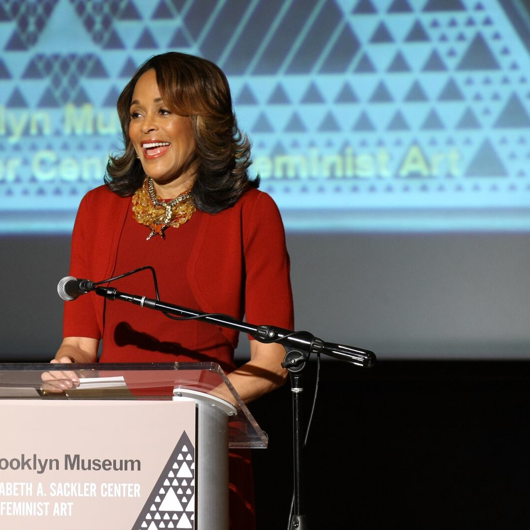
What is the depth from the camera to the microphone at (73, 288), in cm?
939.8
